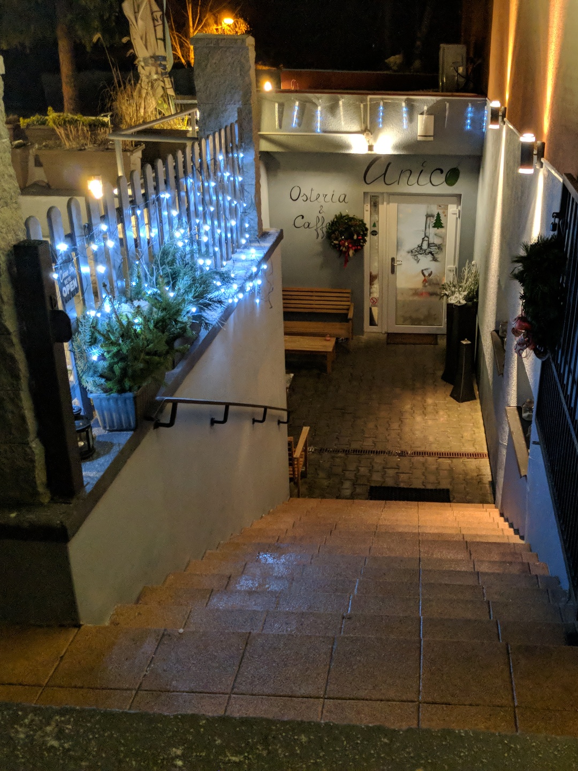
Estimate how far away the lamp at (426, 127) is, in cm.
1028.9
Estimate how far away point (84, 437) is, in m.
3.025
